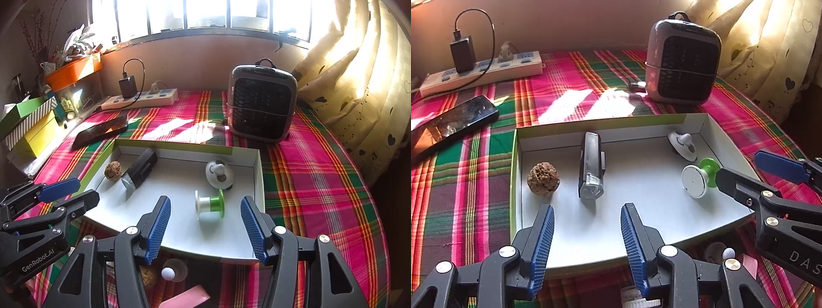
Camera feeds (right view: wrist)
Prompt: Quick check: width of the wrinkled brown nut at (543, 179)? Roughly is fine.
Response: 1 inch

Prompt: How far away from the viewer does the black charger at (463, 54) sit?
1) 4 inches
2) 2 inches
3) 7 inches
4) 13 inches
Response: 4)

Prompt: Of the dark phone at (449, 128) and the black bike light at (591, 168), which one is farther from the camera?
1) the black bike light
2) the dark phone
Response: 2)

